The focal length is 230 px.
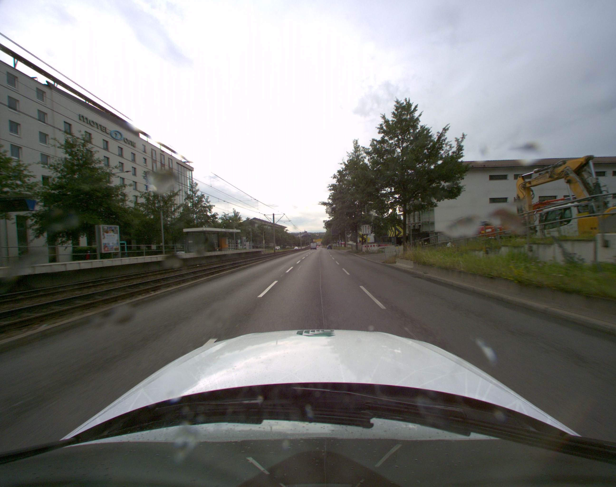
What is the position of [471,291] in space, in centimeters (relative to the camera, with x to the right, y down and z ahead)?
(486, 149, 705)

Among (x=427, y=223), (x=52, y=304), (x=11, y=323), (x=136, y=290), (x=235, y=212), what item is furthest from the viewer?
(x=235, y=212)

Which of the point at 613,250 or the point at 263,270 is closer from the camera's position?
the point at 613,250

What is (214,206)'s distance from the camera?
49.1 m

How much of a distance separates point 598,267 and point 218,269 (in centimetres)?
1806

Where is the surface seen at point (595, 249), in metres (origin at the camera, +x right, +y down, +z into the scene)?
(7.50, 0.18, 6.11)

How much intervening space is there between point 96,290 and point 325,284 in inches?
369

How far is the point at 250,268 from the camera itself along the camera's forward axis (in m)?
14.9

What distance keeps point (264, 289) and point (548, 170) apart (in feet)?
62.1

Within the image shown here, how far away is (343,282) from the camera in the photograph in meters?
8.86

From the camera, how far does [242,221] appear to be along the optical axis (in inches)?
2713

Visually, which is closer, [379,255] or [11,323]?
[11,323]

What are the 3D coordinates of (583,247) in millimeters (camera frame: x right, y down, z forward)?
(7477, 159, 6366)

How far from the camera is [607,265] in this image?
499cm

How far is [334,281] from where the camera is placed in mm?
9251

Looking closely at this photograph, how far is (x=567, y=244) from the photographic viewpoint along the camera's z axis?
22.1ft

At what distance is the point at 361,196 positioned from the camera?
16.6 metres

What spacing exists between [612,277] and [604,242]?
218cm

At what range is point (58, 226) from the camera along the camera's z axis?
21818 millimetres

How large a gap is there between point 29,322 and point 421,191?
18.1m

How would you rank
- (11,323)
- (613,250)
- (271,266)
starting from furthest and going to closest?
(271,266) → (613,250) → (11,323)

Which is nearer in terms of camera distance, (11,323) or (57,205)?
(11,323)

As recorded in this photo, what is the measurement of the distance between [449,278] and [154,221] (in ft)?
132
